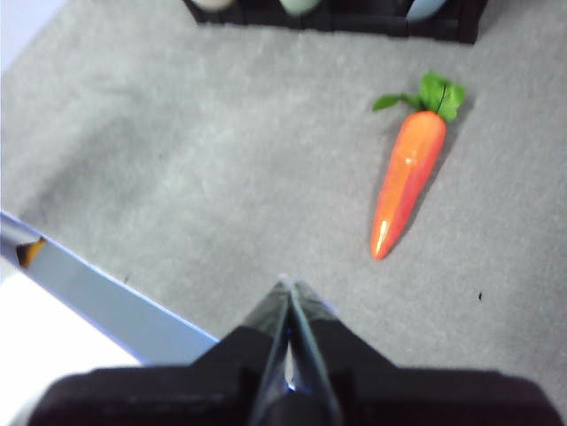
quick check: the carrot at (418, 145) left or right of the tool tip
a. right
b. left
a.
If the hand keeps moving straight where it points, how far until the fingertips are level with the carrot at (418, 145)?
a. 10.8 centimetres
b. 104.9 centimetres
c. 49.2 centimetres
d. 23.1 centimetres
d.
